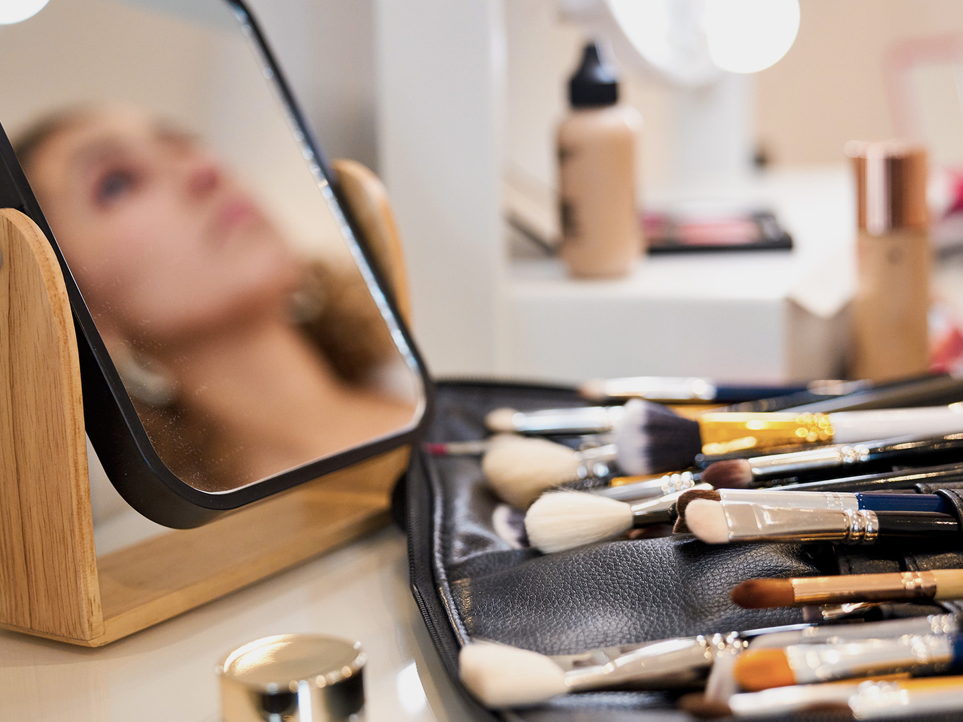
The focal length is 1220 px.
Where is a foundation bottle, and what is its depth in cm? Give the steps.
Location: (889, 260)
Edge pixels: (889, 142), (889, 376)
Span in pixels = 376 − 142 = 234 px
Physical span ≈ 11.8 cm
Distance = focal length × physical span / span in pixels = 1220 × 11.8 / 234 = 61.5 cm
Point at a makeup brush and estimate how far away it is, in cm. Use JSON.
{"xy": [925, 450], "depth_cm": 41.0}
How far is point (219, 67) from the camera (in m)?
0.47
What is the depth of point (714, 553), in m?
0.36
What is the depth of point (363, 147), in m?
0.65
